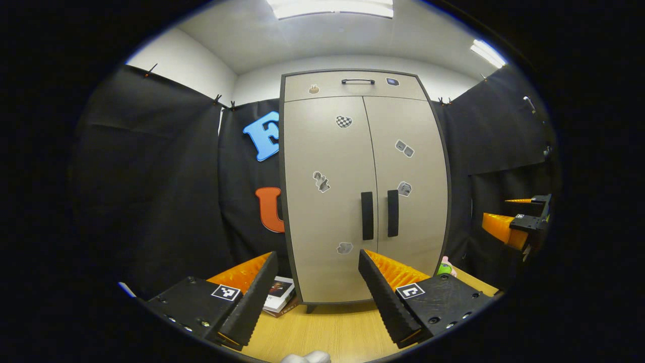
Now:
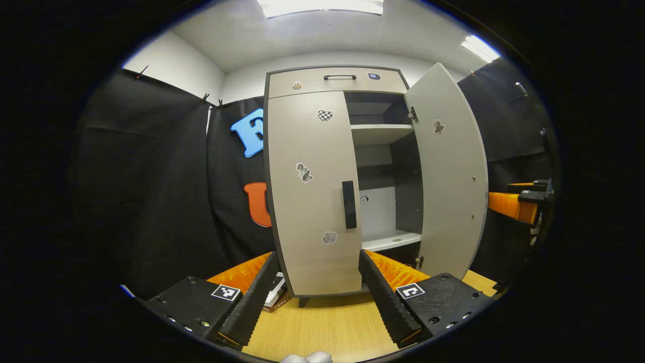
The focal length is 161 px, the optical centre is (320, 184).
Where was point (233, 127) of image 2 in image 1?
[245, 129]
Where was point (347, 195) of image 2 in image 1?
[366, 207]
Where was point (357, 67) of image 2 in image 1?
[374, 71]
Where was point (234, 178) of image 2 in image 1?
[245, 182]
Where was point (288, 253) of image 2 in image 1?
[300, 260]
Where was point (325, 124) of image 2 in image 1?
[344, 131]
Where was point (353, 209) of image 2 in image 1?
[371, 221]
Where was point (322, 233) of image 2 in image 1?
[337, 243]
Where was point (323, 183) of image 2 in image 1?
[339, 192]
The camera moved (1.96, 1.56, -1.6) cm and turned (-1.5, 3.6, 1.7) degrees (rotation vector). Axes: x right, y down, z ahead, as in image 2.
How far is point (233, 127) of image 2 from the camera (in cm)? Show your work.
In image 1: (245, 129)
Lens distortion: too large to triangulate
Depth by eye ≈ 89.1 cm
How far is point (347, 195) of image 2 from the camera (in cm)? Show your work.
In image 1: (366, 207)
Lens distortion: small
With the camera's turn undone = (366, 207) rotated by (1.5, -3.6, -1.7) degrees = (356, 201)
Parallax in x = 356 - 347 = 9 px, too small to triangulate
Depth by eye ≈ 41.3 cm
